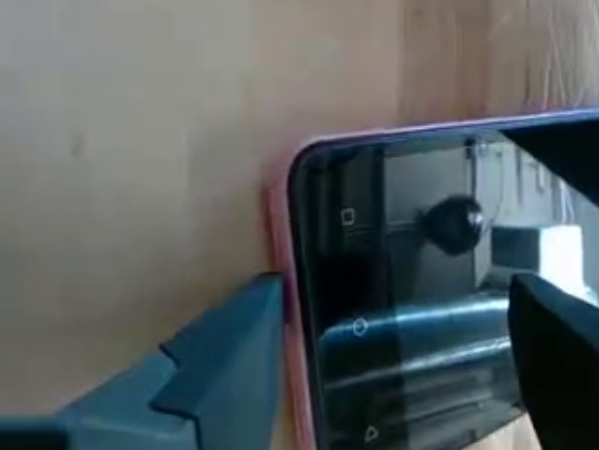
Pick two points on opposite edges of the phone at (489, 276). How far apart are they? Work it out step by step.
Real size ≈ 7.1 cm
Endpoints: (471, 122), (507, 422)
Apparent size = √((507 − 471)² + (422 − 122)²) = 302 px
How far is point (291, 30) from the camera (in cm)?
11.6
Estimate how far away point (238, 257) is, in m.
0.111
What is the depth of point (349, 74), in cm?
12.5
